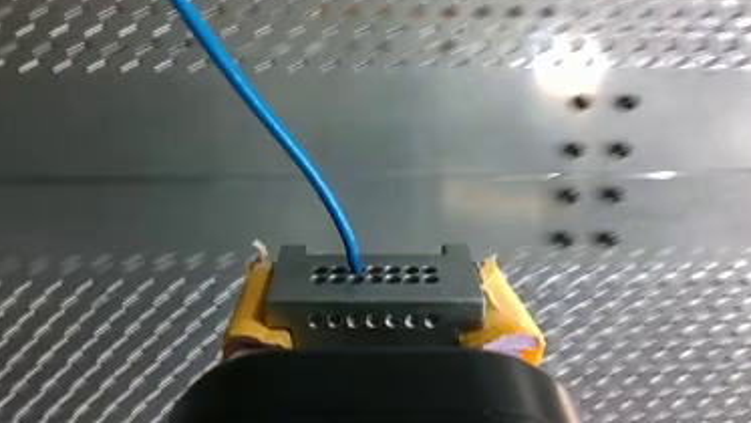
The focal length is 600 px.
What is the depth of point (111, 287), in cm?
40.2
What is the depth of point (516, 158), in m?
0.39
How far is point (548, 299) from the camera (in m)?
0.42
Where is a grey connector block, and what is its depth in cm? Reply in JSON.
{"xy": [407, 305], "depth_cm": 11.0}
